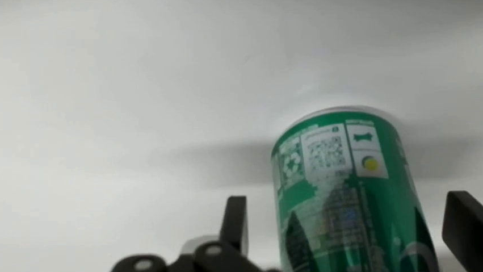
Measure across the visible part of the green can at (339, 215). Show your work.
Physical size ≈ 5.4 cm
Edges: (278, 230), (417, 196)
Size in pixels = sqrt((417 - 278)^2 + (230 - 196)^2) = 143 px
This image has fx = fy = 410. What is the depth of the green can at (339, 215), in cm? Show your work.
Distance from the camera = focal length * physical size / size in pixels = 410 * 5.4 / 143 = 15.5 cm
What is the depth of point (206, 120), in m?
0.171
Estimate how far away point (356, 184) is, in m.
0.146
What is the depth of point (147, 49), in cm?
14.1
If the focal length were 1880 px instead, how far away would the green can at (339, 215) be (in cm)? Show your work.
Distance from the camera = focal length * physical size / size in pixels = 1880 * 5.4 / 143 = 71.0 cm
